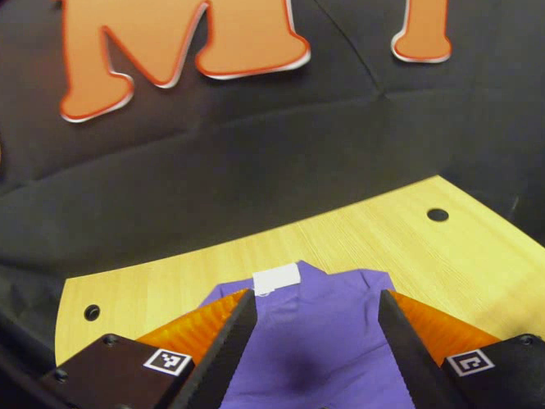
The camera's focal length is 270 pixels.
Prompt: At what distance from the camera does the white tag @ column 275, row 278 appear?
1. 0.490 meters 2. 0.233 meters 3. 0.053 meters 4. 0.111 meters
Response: 1

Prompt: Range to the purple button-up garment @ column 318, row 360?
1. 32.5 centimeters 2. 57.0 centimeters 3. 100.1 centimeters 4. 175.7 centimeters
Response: 1

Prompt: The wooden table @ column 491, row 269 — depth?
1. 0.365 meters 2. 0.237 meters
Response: 1

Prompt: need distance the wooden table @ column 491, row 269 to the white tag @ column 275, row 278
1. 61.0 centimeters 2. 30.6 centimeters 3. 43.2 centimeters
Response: 3

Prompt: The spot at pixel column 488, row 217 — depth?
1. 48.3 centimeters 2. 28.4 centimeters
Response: 1

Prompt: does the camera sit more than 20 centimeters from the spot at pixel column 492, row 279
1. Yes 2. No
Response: 1

